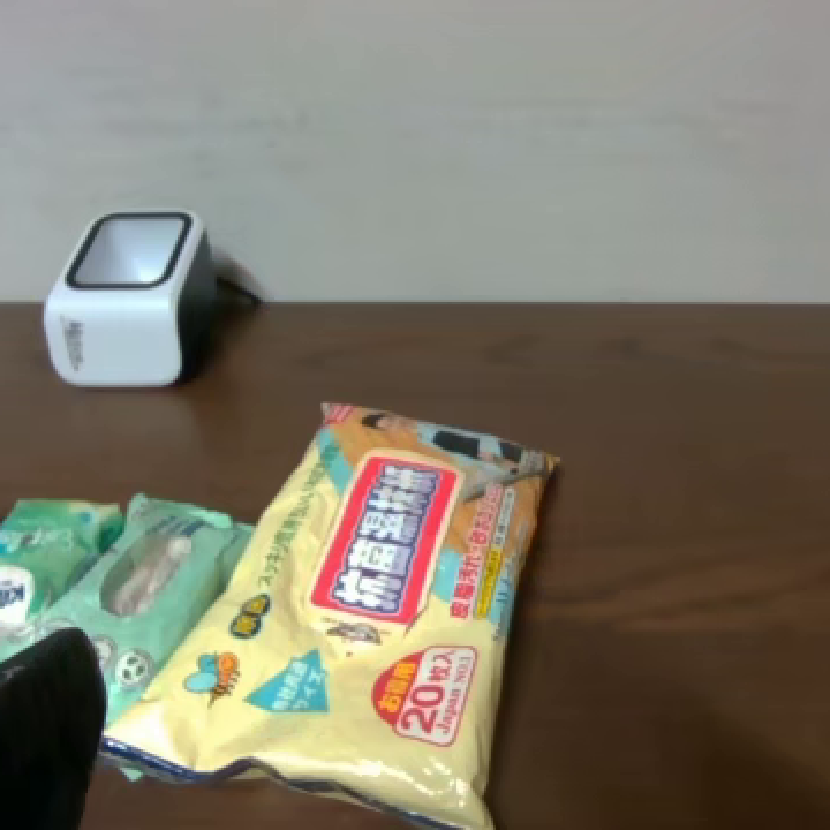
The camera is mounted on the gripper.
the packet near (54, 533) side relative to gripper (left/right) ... Left
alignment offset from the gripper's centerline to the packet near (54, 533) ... 17.9 centimeters left and 11.0 centimeters down
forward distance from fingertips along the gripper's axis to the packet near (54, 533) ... 19.7 centimeters
